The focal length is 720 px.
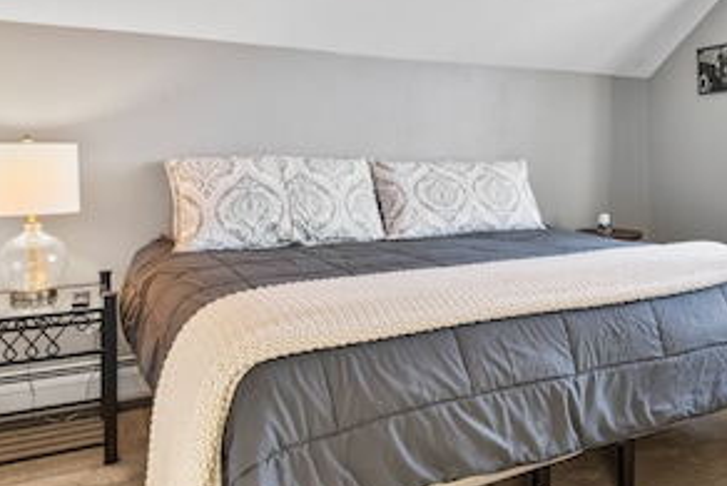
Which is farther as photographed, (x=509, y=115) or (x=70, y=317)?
(x=509, y=115)

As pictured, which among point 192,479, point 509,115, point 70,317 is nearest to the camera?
point 192,479

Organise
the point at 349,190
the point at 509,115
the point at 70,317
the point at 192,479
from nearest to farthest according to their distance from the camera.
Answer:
1. the point at 192,479
2. the point at 70,317
3. the point at 349,190
4. the point at 509,115

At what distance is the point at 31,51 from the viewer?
11.2ft

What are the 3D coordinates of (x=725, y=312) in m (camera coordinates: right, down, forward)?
(1.10, 0.22, 2.05)

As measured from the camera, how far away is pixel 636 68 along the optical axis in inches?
173

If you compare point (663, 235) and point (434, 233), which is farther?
point (663, 235)

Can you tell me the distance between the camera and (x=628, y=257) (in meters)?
2.30

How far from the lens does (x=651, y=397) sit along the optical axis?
1950 mm

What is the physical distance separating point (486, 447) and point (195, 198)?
6.27ft

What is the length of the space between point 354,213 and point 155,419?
1.70 m

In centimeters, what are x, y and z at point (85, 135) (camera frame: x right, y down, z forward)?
(-115, -48, 348)

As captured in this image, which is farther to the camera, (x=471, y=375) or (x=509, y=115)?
(x=509, y=115)

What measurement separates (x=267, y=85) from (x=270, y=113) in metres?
0.14

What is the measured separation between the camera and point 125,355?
3.56 meters

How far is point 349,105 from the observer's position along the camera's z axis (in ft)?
12.8

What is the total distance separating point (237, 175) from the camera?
3319mm

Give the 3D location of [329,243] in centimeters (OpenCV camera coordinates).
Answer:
(-12, -1, 332)

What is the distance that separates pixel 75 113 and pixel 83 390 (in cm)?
120

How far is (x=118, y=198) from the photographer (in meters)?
3.55

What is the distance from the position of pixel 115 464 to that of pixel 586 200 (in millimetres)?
2975

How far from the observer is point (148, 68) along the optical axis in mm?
3545

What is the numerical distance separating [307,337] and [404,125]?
2.54 m
